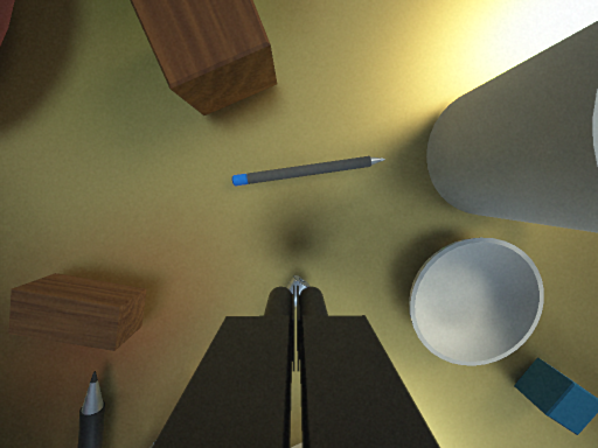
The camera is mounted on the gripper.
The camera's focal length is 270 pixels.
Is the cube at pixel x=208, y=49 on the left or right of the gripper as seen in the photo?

left

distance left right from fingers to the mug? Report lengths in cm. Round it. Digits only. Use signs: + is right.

+9

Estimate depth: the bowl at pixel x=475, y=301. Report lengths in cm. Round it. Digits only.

20

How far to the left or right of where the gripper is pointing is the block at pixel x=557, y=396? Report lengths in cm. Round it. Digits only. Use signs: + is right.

+18

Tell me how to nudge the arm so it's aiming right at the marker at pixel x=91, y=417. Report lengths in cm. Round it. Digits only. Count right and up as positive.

-15, -10

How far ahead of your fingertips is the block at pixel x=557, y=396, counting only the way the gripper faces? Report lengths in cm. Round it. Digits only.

3

